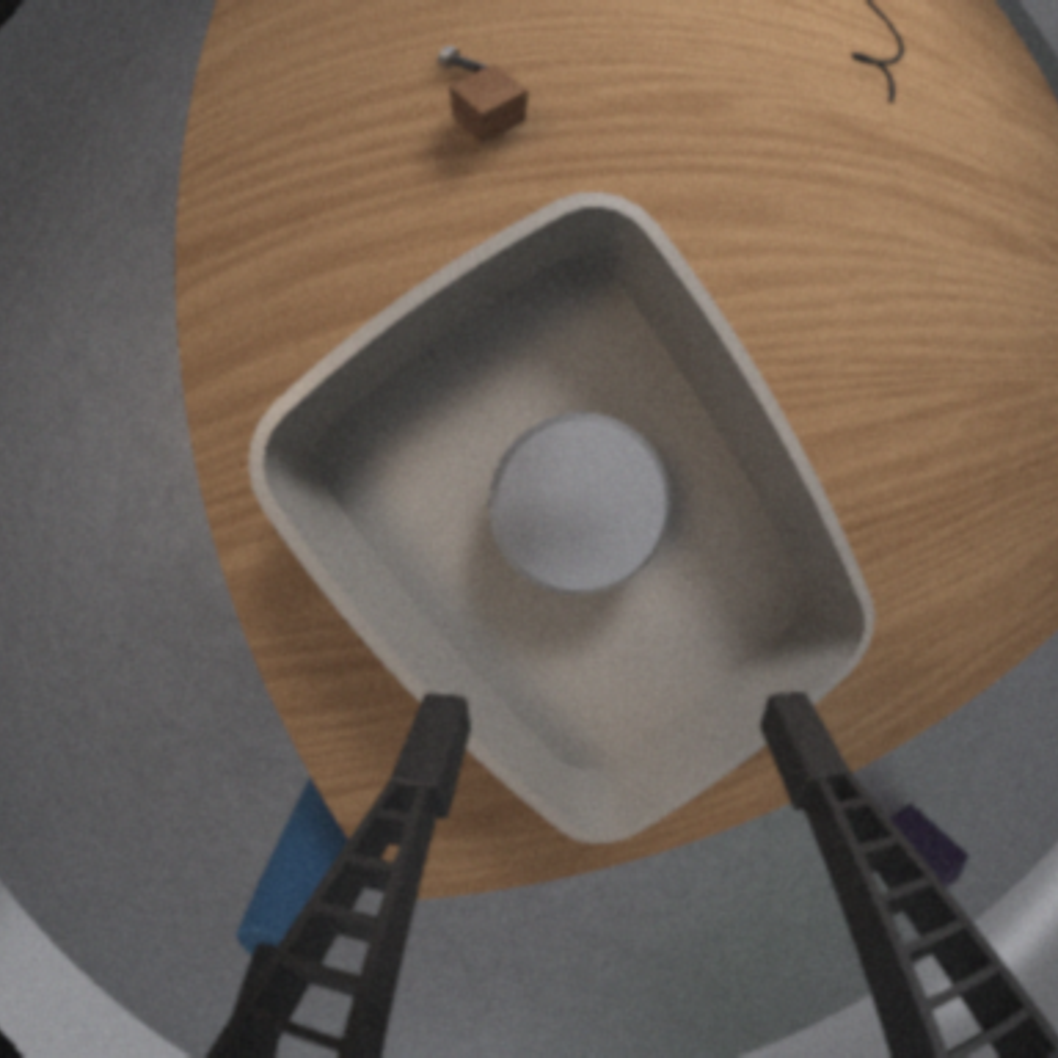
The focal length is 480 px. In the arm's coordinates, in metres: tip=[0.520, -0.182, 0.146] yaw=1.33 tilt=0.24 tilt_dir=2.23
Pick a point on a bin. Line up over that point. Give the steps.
Bin: at (522, 654)
Where the gripper would land: (562, 582)
Offset right in the picture ≈ -0.018 m
Offset up in the picture ≈ -0.052 m
Picture right, in the arm's axes = (cos(yaw), sin(yaw)) = (cos(1.33), sin(1.33)) = (0.238, 0.971)
Picture up, in the arm's axes = (-sin(yaw), cos(yaw)) = (-0.971, 0.238)
Move = offset right × picture right + offset up × picture up = -0.018 × (0.238, 0.971) + (-0.052) × (-0.971, 0.238) = (0.046, -0.030) m
Goal = tip + move = (0.520, -0.182) + (0.046, -0.030) = (0.566, -0.212) m
Length of the move = √(0.046² + (-0.030)²) = 0.055 m
Lined up before the move (within 0.02 m)? 0.055 ≥ 0.02, so no
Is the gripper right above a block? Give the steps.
Block: at (489, 103)
Where the gripper would land: (562, 582)
Offset right in the picture ≈ -0.045 m
Offset up in the picture ≈ 0.249 m
Picture right, in the arm's axes = (cos(yaw), sin(yaw)) = (cos(1.33), sin(1.33)) = (0.238, 0.971)
Picture up, in the arm's axes = (-sin(yaw), cos(yaw)) = (-0.971, 0.238)
Move = offset right × picture right + offset up × picture up = -0.045 × (0.238, 0.971) + 0.249 × (-0.971, 0.238) = (-0.252, 0.016) m
Goal = tip + move = (0.520, -0.182) + (-0.252, 0.016) = (0.268, -0.166) m
Length of the move = √((-0.252)² + 0.016²) = 0.253 m
Lined up (within 0.02 m)? 0.253 ≥ 0.02, so no
